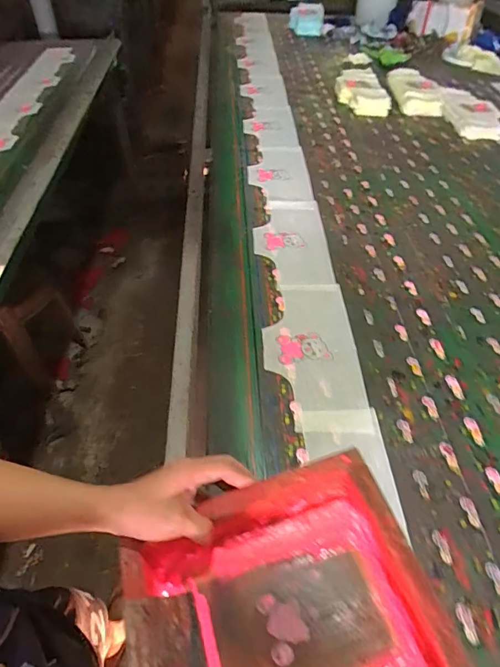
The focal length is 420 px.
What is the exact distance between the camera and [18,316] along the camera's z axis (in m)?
1.56

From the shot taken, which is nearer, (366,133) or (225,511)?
(225,511)

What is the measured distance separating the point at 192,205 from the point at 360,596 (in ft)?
2.56

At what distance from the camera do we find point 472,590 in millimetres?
481

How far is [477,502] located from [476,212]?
71.1 centimetres

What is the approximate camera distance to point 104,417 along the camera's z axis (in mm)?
1658

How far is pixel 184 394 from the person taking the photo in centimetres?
64.7

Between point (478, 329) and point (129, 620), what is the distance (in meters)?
0.68

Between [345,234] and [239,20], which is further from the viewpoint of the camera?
[239,20]

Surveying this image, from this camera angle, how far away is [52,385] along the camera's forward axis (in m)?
1.64

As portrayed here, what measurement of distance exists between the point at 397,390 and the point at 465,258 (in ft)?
1.27

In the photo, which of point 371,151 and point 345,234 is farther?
point 371,151

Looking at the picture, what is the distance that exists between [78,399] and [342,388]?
1343mm

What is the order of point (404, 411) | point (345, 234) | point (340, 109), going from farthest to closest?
point (340, 109), point (345, 234), point (404, 411)

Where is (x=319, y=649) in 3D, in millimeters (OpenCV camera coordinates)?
(64, 287, 385)

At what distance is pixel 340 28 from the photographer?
1870 mm

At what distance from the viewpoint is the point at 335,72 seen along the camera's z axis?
5.342 ft

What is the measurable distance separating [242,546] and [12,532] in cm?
22.4

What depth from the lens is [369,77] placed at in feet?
4.56

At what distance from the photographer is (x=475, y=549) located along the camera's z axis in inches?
20.05

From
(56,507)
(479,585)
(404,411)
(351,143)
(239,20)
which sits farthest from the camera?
(239,20)

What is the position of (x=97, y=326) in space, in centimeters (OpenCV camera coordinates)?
(-68.8, -3.1, 190.6)

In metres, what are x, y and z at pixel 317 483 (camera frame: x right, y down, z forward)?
(0.071, 0.158, 0.448)
